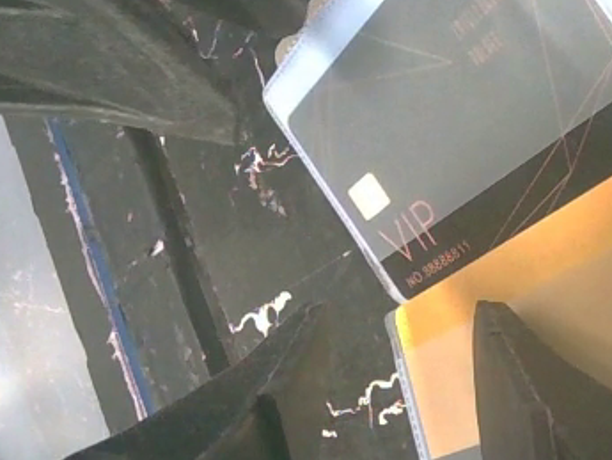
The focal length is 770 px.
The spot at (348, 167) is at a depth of 18.3 cm.
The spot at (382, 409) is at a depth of 21.5 cm.
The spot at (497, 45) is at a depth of 14.2 cm.
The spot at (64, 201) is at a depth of 38.7 cm.
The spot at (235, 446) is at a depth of 8.1 cm.
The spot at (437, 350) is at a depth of 16.5 cm.
